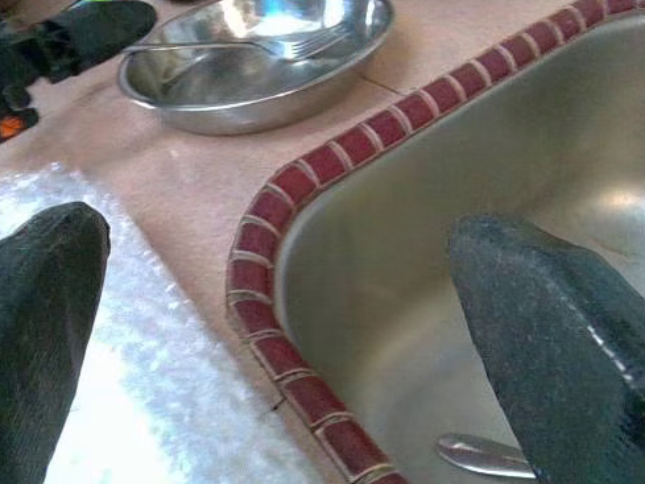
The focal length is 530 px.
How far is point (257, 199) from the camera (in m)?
0.241
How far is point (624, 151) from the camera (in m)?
0.335
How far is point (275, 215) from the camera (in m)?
0.238
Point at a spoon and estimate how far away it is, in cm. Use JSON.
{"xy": [486, 455], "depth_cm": 28.4}
